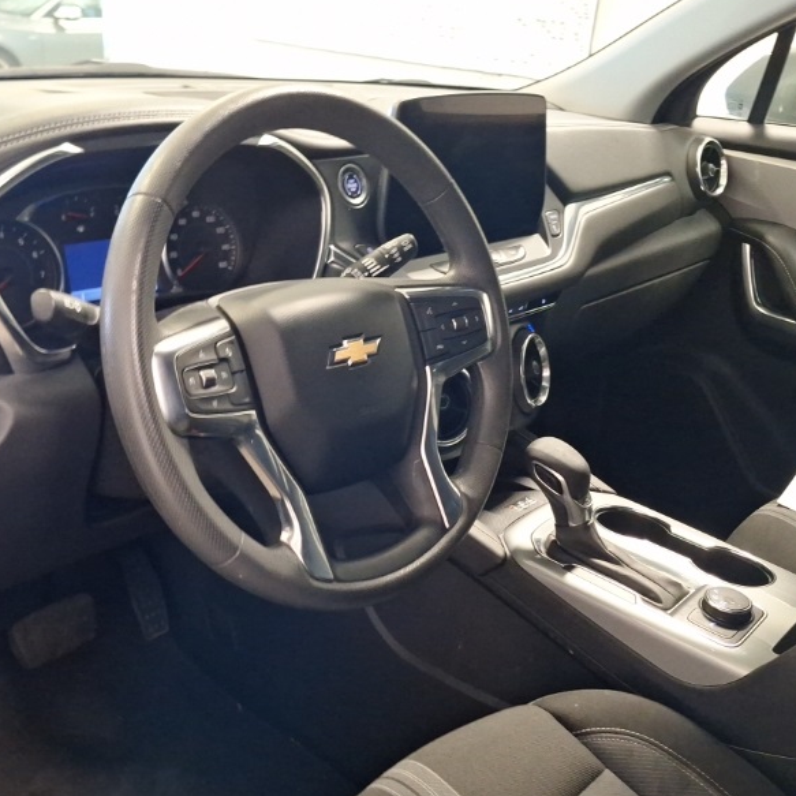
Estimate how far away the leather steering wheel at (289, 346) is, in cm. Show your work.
Endpoints: (305, 88), (305, 608)
Actual span ≈ 39.2 cm
Span in pixels = 608 - 88 = 520 px
Focal length ≈ 930 px
Depth = focal length * actual span / span in pixels = 930 * 39.2 / 520 = 70.1 cm
